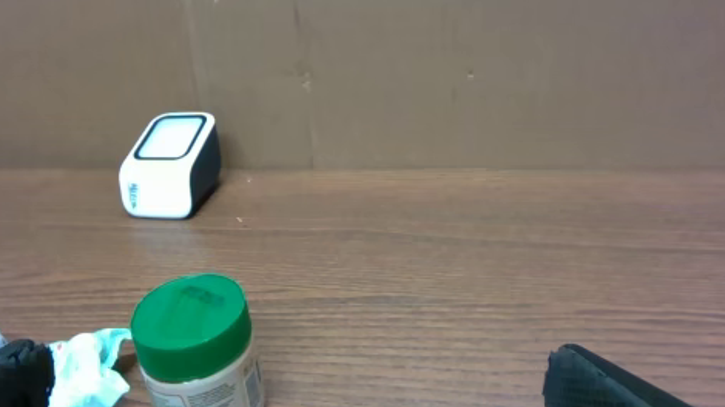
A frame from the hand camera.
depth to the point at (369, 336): 37 centimetres.
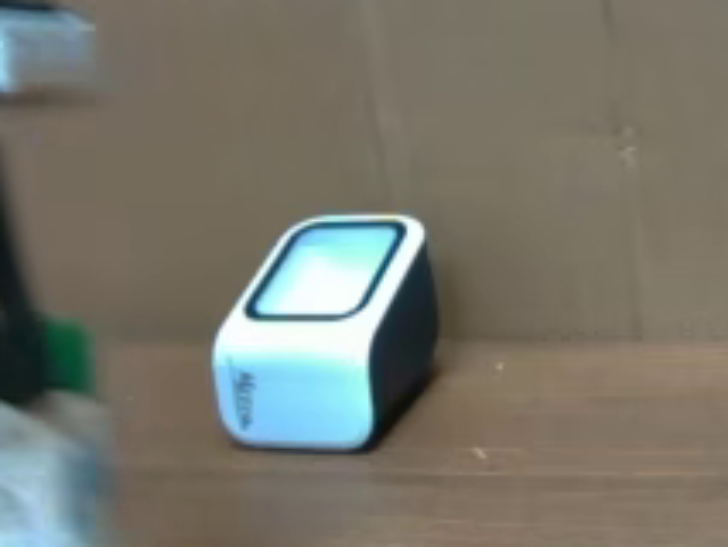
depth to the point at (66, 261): 84 centimetres.
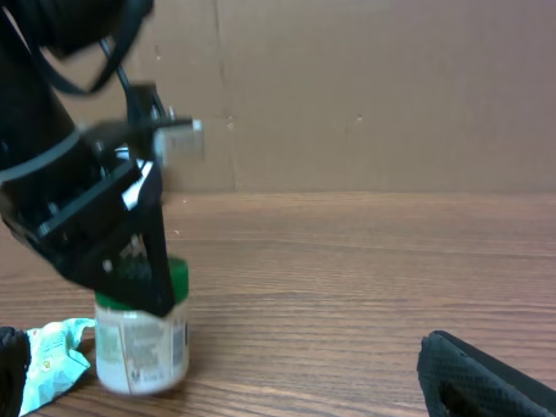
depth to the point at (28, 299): 41 centimetres.
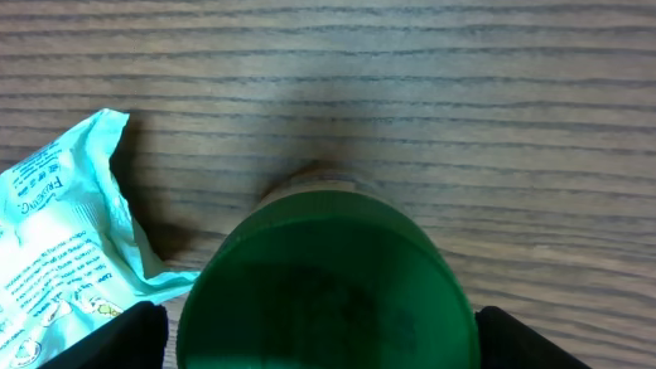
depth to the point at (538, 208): 17 centimetres.
